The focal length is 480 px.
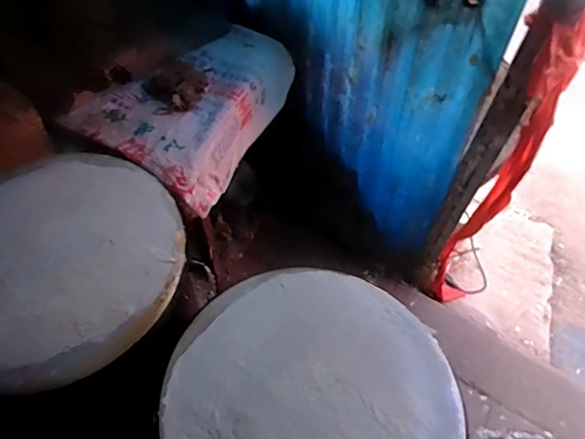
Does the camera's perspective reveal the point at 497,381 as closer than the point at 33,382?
No

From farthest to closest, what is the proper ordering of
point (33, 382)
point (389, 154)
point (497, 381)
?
point (497, 381)
point (389, 154)
point (33, 382)

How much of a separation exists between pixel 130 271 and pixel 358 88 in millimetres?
700

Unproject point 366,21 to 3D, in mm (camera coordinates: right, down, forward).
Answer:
(146, -390, 951)

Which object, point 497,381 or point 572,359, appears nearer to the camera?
point 497,381

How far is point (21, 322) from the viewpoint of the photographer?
1.985 ft

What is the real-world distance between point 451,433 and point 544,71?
60.4cm

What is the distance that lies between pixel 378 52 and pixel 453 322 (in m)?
0.918

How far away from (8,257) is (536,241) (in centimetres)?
192.7

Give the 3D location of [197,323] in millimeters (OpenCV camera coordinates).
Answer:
(-133, 145, 661)

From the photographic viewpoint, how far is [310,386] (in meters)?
0.606

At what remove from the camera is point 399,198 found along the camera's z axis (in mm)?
1293

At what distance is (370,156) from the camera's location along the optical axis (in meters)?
1.243

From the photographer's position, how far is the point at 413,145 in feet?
3.695

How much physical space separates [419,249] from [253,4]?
0.813 meters

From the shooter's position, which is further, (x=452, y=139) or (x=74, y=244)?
(x=452, y=139)

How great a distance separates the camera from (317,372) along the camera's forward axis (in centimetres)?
61.7

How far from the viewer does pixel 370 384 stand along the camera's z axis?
2.012ft

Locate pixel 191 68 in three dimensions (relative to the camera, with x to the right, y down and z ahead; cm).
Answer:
(-23.4, -34.9, 109.1)

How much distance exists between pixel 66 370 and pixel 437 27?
822 millimetres

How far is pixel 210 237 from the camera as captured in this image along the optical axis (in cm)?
126.5

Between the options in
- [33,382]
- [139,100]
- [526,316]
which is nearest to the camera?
[33,382]

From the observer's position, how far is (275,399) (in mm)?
594
